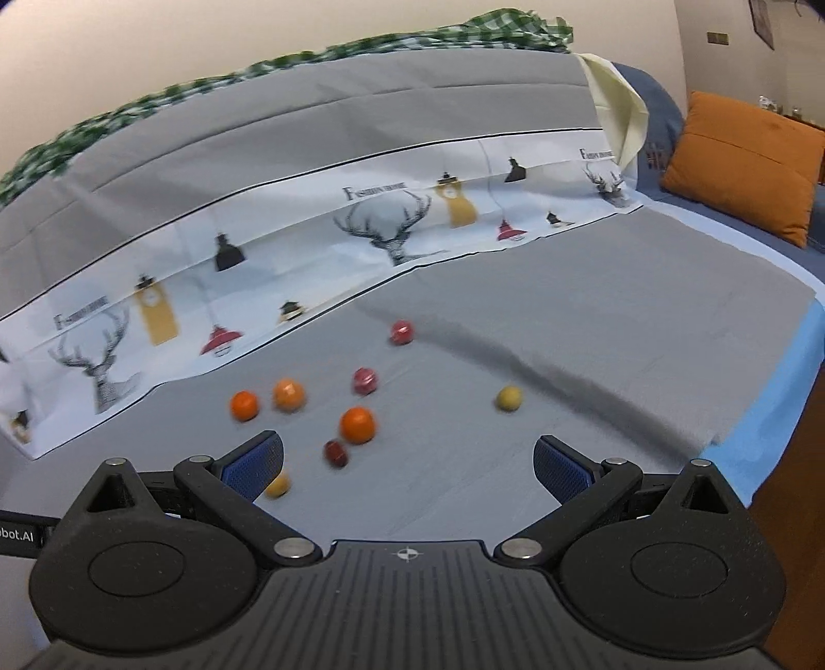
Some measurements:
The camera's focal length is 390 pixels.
<question>Which is closer to the camera if you compare the dark red fruit located at (335, 452) and the grey cloth located at (593, 310)?</question>
<answer>the dark red fruit</answer>
<question>Which of the printed cloth located at (155, 310) or the orange located at (356, 424) is the shorter distance from the camera?</question>
<answer>the orange</answer>
<question>With the gripper opened to 7 centimeters, will the orange located at (356, 424) fit between the fingers? Reply YES or NO.</question>
<answer>YES</answer>
